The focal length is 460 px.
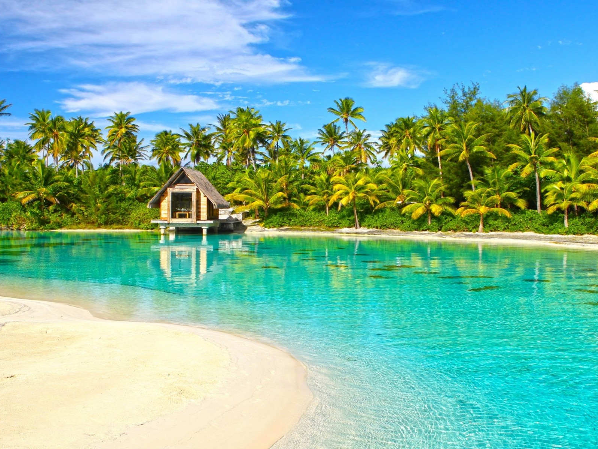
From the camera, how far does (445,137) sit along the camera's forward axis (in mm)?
31332

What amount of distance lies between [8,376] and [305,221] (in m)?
32.3

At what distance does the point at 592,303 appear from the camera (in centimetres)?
923

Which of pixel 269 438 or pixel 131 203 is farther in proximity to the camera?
pixel 131 203

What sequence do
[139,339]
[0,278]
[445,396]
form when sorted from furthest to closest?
[0,278]
[139,339]
[445,396]

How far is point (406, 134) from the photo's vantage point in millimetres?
37357

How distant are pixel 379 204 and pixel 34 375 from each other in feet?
97.4

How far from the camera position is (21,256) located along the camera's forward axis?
60.3 ft

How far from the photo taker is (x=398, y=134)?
39.3m

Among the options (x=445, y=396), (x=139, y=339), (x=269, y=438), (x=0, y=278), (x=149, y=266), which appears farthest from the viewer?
(x=149, y=266)

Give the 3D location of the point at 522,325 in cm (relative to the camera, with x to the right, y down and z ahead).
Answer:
(369, 167, 753)

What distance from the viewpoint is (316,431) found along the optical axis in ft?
12.4

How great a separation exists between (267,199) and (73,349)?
102 ft

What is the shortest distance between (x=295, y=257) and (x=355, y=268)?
12.6 ft

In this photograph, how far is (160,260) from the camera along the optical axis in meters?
17.5

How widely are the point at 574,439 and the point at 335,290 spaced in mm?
7217

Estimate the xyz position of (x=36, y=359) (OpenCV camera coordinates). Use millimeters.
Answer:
(-2839, 1455, 4900)

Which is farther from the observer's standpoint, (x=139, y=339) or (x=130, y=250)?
(x=130, y=250)

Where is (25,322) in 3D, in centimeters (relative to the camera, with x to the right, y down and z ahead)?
(-398, 143, 662)

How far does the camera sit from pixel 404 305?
9.15m

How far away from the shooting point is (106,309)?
8.62 m

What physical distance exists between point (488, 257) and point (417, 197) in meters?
13.0

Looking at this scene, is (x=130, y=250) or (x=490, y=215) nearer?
(x=130, y=250)
